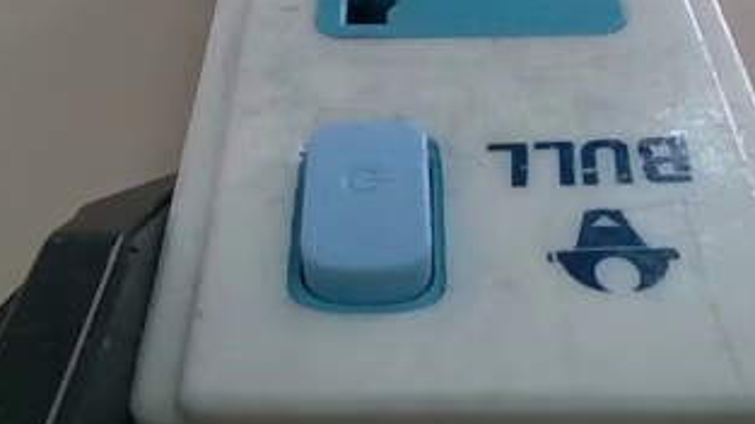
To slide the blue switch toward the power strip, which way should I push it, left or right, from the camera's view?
right
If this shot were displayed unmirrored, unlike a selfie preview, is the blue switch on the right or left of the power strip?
left
